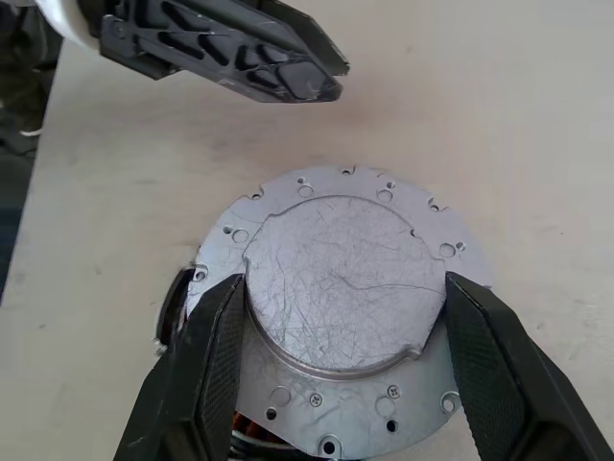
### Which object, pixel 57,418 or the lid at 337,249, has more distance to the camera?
pixel 57,418

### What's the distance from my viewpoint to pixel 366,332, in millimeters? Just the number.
94

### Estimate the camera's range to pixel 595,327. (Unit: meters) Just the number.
0.135

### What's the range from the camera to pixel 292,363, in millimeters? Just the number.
92

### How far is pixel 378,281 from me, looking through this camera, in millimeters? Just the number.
100

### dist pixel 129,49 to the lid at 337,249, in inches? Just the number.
3.9

